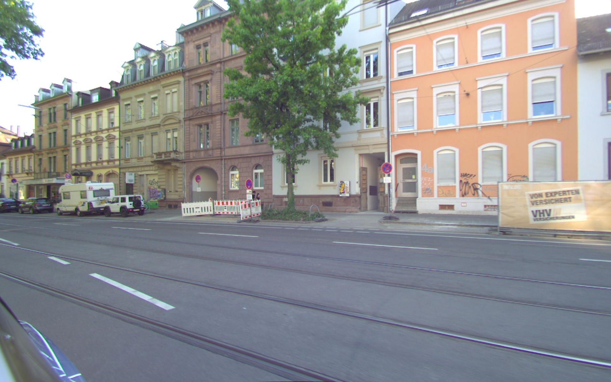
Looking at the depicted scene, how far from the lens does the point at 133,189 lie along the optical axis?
3376cm

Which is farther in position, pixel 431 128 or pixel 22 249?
pixel 431 128

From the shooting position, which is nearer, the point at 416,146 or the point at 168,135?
the point at 416,146

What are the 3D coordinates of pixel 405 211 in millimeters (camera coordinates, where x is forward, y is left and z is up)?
(19295, -6344, -1292)

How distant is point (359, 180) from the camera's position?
70.4ft

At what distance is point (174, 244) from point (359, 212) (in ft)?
44.3

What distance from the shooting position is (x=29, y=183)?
4268cm

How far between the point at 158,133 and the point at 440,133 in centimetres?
2611

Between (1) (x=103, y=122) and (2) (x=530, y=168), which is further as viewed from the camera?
(1) (x=103, y=122)

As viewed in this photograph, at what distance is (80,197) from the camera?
2700cm

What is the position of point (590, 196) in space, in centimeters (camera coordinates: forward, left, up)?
(1066, -972, -22)

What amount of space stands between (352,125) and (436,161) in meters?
5.40

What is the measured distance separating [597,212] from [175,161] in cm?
2851

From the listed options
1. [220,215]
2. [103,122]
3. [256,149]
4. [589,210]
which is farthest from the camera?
[103,122]

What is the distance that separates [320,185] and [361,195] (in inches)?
116

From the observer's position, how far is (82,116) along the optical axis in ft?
129

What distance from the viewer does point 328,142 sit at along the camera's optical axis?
18.6 m

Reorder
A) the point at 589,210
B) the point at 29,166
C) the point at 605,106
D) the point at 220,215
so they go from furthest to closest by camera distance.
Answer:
1. the point at 29,166
2. the point at 220,215
3. the point at 605,106
4. the point at 589,210

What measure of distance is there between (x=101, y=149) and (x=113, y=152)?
2.65m

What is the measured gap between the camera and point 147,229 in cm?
1511

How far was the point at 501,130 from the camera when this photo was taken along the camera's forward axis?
17.2 metres

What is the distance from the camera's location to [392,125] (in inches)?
792

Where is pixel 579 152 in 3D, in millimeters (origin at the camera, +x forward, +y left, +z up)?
(15542, -13638, 1789)
